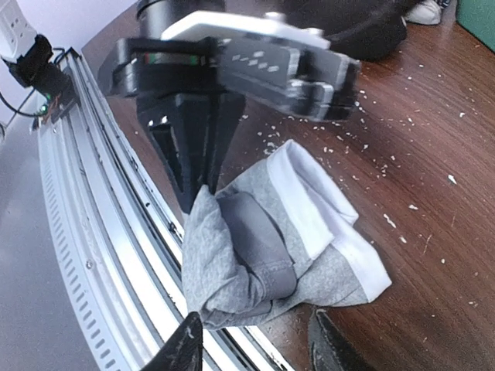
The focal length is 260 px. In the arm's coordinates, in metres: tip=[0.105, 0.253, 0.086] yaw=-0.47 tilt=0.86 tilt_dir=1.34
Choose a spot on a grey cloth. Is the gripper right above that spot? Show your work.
Grey cloth: pixel (250, 270)
Where the gripper would land: (285, 311)
Offset right in the image ≈ -0.014 m
Offset up in the image ≈ 0.026 m
Image right, in the arm's axes = (cos(yaw), sin(yaw)) = (cos(-0.47), sin(-0.47)) = (0.892, -0.453)
Image up, in the arm's axes = (-sin(yaw), cos(yaw)) = (0.453, 0.892)
Move = offset right × image right + offset up × image up = -0.014 × (0.892, -0.453) + 0.026 × (0.453, 0.892) = (-0.001, 0.030) m
New position = tip + move = (0.105, 0.253) + (-0.001, 0.030) = (0.104, 0.283) m
Distance to move = √((-0.001)² + 0.030²) = 0.030 m
Lined up (within 0.02 m)? 0.030 ≥ 0.02, so no
